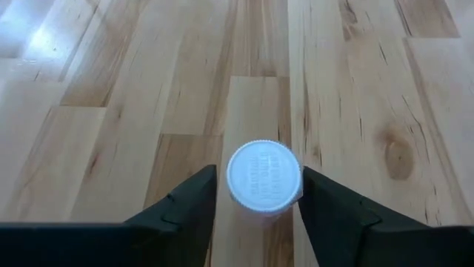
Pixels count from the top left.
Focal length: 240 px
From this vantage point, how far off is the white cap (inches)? 3.3
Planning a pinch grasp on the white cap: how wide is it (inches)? 1.0
